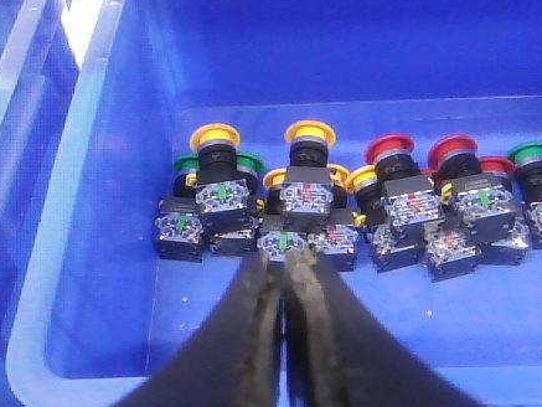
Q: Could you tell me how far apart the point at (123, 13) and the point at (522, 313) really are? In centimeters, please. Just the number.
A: 33.6
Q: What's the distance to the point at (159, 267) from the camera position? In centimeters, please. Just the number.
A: 45.4
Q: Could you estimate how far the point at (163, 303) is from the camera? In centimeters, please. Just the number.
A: 43.9
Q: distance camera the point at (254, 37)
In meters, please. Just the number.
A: 0.478
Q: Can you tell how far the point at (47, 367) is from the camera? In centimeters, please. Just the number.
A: 25.7
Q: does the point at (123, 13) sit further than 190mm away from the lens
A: yes
